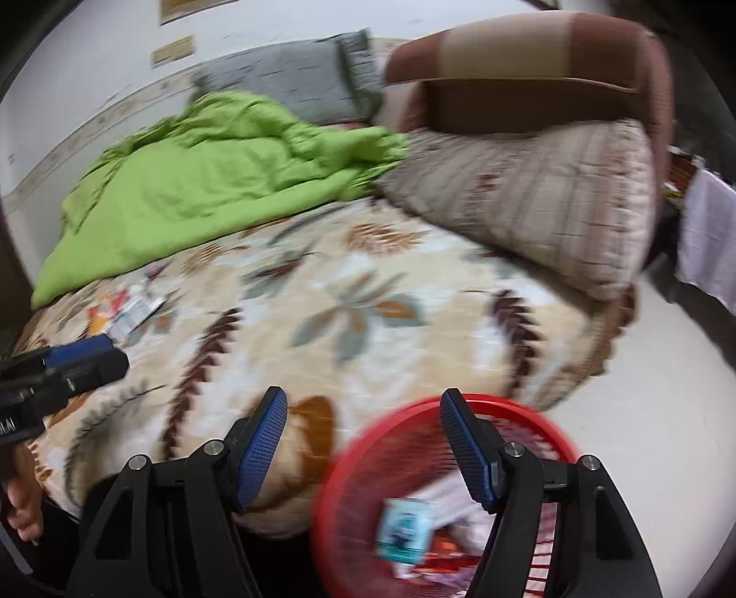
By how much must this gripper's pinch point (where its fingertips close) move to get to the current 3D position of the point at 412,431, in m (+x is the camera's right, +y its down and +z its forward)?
(0.040, 0.058, 0.090)

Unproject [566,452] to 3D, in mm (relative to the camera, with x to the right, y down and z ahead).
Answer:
(163, 108, 164)

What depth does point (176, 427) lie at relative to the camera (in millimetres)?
225

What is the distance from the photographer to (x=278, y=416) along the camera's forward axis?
106 mm

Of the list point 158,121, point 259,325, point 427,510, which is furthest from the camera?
point 158,121

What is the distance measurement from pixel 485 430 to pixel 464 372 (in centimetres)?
18.5

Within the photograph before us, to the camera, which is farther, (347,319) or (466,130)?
(466,130)

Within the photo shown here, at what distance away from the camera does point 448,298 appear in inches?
12.99

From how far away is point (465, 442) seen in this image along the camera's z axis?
83mm

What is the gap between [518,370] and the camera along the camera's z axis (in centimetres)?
26.4

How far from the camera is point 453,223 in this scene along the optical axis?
461mm

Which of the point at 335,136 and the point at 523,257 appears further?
the point at 335,136

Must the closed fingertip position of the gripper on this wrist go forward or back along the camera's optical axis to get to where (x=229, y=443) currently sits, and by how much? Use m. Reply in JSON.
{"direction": "back", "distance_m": 0.052}

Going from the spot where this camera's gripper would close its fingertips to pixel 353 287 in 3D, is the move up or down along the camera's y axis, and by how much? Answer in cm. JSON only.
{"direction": "up", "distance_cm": 7.6}

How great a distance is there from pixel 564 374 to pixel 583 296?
0.113 m

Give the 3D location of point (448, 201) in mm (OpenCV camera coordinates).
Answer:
(156, -214, 472)

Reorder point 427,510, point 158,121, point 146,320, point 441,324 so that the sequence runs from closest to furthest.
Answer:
1. point 427,510
2. point 441,324
3. point 146,320
4. point 158,121

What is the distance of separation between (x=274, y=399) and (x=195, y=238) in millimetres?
627

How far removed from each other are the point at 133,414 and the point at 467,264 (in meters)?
0.478

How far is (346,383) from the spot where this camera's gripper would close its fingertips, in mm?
134

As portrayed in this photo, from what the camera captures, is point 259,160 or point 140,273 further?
point 259,160

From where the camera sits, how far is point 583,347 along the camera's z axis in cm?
30.3

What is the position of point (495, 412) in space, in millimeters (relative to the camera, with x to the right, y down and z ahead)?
(111, 79, 209)

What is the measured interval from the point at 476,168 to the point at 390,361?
0.428m

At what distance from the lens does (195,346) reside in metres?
0.311

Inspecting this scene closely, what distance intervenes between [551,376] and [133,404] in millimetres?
516

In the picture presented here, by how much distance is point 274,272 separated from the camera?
42.8cm
